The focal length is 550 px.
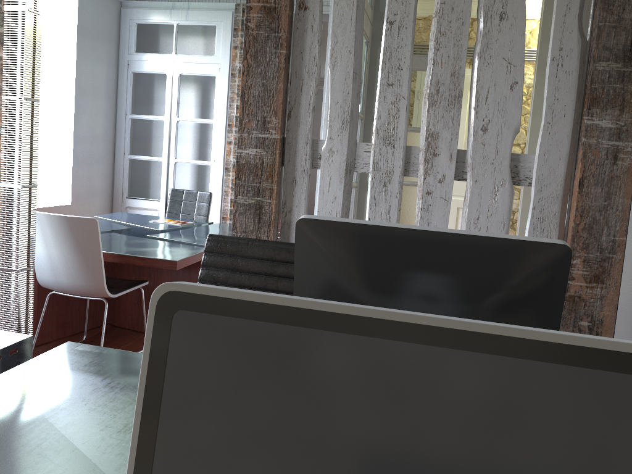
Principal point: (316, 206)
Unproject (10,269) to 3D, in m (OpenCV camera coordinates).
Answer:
(-1.42, 0.29, 2.55)

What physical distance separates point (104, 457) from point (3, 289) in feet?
6.12

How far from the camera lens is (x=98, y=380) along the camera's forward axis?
4.46 feet

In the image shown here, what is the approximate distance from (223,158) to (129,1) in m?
1.95

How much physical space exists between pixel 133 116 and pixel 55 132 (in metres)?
0.83

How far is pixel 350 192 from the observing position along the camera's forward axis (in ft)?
7.12

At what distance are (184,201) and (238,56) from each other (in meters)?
1.58

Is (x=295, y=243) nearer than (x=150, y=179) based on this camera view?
Yes

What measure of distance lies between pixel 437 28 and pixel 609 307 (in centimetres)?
118

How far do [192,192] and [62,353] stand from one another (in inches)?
145

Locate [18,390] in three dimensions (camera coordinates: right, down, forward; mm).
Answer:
(-694, 430, 1273)

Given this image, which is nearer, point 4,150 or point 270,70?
point 270,70

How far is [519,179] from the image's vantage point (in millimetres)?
2034

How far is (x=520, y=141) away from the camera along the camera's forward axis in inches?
209

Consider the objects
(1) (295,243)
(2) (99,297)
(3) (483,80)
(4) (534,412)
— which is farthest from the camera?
(2) (99,297)

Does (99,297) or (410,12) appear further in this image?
(99,297)

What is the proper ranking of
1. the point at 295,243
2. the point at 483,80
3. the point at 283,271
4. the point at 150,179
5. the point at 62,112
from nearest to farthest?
1. the point at 295,243
2. the point at 283,271
3. the point at 483,80
4. the point at 62,112
5. the point at 150,179

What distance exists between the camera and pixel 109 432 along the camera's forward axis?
1121 mm

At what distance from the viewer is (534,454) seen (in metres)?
0.38

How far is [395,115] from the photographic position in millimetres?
2095

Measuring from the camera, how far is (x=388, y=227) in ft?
3.22

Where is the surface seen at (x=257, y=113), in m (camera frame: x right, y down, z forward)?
(-0.23, -0.37, 2.17)

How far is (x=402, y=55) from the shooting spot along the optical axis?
207cm
